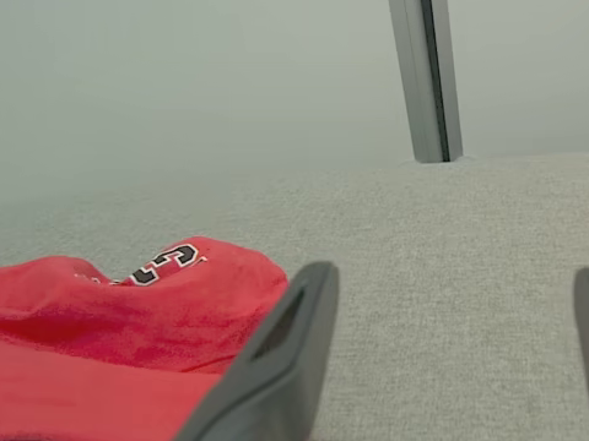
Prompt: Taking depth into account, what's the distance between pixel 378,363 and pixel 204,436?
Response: 19.9 cm

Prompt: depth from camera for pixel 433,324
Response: 27.7 cm

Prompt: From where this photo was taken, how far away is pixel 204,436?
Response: 7.6 cm

